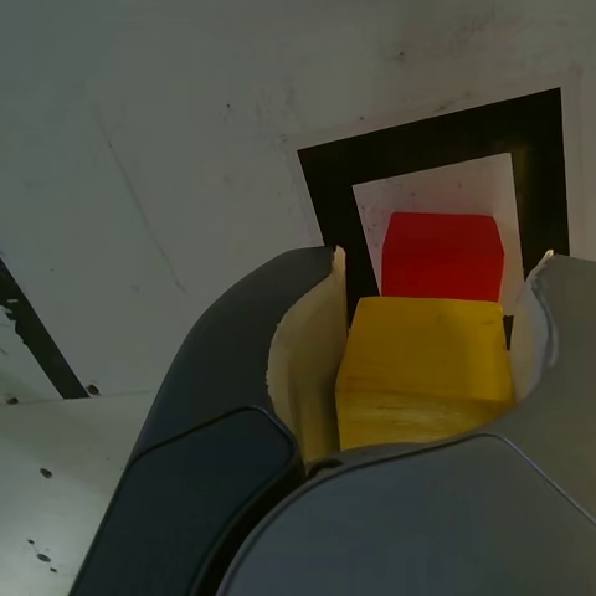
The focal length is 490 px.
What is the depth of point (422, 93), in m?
0.17
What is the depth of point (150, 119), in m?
0.20
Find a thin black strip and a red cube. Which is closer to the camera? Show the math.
Thin black strip: at (6, 297), depth ~ 26.1 cm
Red cube: at (441, 255), depth ~ 16.2 cm
Depths: 16.2 < 26.1
Closer: red cube
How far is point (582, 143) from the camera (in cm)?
17.2
